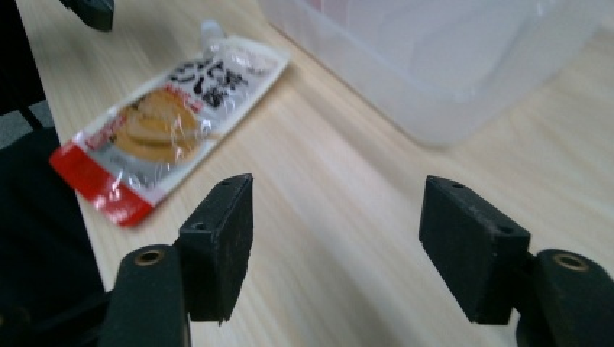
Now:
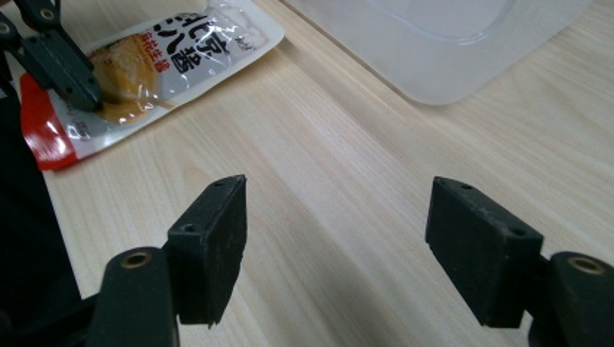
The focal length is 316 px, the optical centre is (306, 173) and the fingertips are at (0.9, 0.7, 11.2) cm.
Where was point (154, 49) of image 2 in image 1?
[182, 94]
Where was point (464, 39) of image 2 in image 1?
[459, 95]
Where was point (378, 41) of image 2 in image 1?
[383, 88]
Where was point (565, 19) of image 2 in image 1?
[559, 62]
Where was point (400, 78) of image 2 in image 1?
[404, 120]
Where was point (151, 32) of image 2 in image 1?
[171, 83]
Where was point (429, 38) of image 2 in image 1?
[429, 91]
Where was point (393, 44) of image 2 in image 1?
[397, 92]
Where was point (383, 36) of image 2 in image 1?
[387, 85]
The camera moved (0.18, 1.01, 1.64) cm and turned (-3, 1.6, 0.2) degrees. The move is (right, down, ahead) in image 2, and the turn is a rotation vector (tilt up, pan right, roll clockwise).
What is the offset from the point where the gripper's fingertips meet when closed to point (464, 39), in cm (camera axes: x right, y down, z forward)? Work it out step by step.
Match in image 1: (459, 95)
Lens distortion: small
Corrected for the turn = (459, 95) rotated by (3, -1.6, -0.2) degrees = (450, 78)
Parallax in y = 78 - 39 = 39 px
Pixels from centre = 78 - 173 = -95 px
Depth = (focal length * move down - pixels from centre * move ahead) / parallax = (316 * 1.01 - (-95) * 1.64) / 39 = (319.16 - (-155.8)) / 39 = 474.96 / 39 = 12.2 cm
Right of the camera = (x - centre x) * depth / focal length = (464 - 306) * 12.2 / 316 = 6.1 cm
Down from the camera = (y - centre y) * depth / focal length = (39 - 173) * 12.2 / 316 = -5.2 cm
From the fingertips = (right, down, depth) - fingertips = (6.1, -5.2, 12.2) - (0.9, 0.7, 11.2) = (5.2, -5.9, 1.0) cm
Between the fingers? no
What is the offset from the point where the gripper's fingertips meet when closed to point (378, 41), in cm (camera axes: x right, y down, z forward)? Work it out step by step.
Match in image 1: (383, 88)
Lens distortion: small
Corrected for the turn = (383, 88) rotated by (3, -1.6, -0.2) degrees = (375, 70)
Parallax in y = 70 - 41 = 29 px
Pixels from centre = 70 - 173 = -103 px
Depth = (focal length * move down - pixels from centre * move ahead) / parallax = (316 * 1.01 - (-103) * 1.64) / 29 = (319.16 - (-168.92)) / 29 = 488.08 / 29 = 16.8 cm
Right of the camera = (x - centre x) * depth / focal length = (378 - 306) * 16.8 / 316 = 3.8 cm
Down from the camera = (y - centre y) * depth / focal length = (41 - 173) * 16.8 / 316 = -7.0 cm
From the fingertips = (right, down, depth) - fingertips = (3.8, -7.0, 16.8) - (0.9, 0.7, 11.2) = (2.9, -7.7, 5.6) cm
Between the fingers? no
